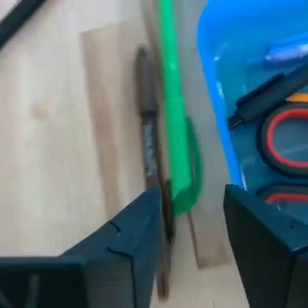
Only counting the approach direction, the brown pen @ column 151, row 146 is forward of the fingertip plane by 5.2 centimeters.
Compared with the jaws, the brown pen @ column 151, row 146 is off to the left.
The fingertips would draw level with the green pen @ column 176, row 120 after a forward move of 5.4 centimeters.
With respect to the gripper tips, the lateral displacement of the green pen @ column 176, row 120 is 0.9 centimeters to the left.
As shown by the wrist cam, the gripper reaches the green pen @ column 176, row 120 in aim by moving up.
